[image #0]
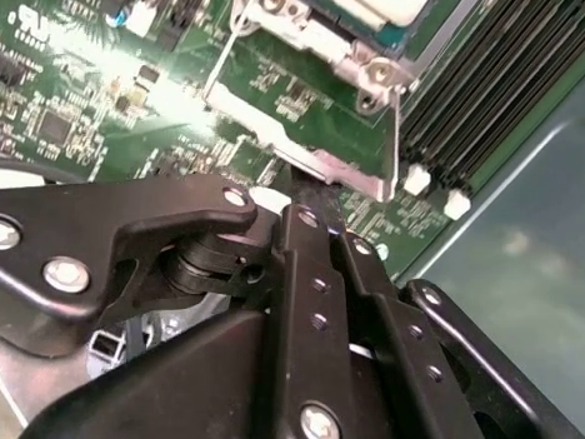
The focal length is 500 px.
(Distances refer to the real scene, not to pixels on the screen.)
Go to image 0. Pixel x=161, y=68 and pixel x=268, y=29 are 0.043 meters apart.
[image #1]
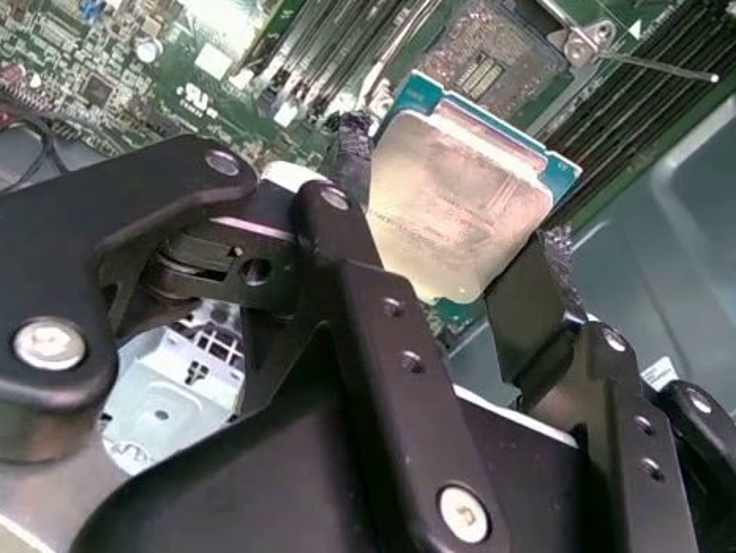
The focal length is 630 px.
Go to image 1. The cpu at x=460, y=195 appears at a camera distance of 0.141 meters.
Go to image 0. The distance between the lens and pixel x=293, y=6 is 0.171 meters.
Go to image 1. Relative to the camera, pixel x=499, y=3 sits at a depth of 0.248 meters.
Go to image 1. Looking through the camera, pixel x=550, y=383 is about 0.121 meters away.
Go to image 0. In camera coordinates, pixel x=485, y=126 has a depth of 0.197 meters.
